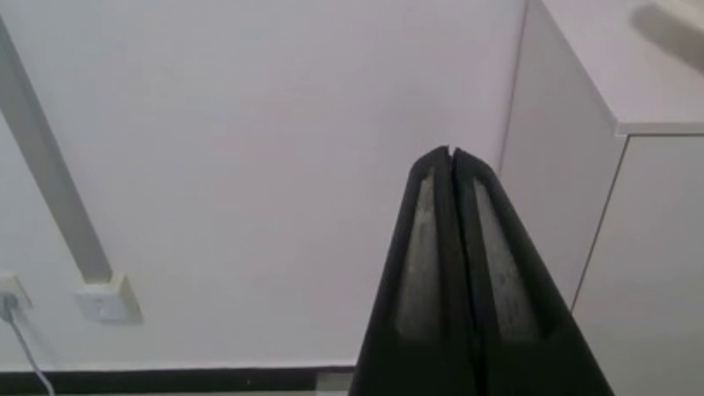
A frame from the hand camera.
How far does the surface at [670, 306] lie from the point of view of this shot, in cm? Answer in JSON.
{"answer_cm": 47}
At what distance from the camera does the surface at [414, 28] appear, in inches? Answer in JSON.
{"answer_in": 23}
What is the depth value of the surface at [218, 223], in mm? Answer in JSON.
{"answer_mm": 754}
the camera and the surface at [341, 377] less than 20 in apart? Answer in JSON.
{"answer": false}
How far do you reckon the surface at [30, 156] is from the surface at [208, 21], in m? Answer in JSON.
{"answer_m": 0.27}
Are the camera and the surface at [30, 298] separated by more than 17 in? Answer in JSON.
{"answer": true}
